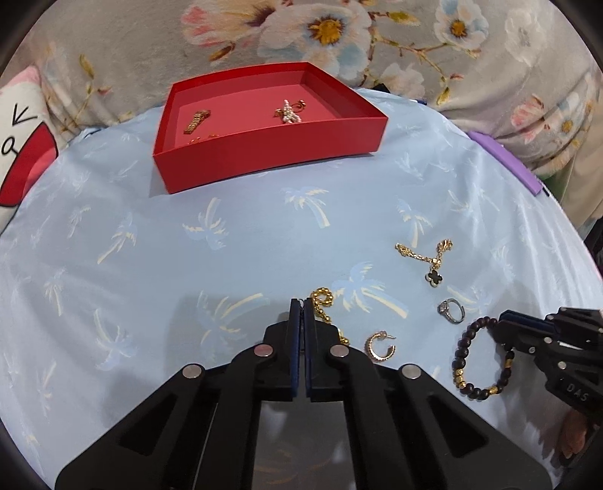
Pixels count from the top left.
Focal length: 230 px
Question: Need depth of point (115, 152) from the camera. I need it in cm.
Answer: 23.5 centimetres

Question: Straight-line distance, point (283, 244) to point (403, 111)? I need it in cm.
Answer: 35.8 centimetres

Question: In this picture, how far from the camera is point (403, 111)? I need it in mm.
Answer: 343 millimetres

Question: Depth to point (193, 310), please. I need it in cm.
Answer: 12.8 centimetres

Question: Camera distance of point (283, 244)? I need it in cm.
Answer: 16.8 centimetres

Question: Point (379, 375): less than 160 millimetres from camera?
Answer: yes

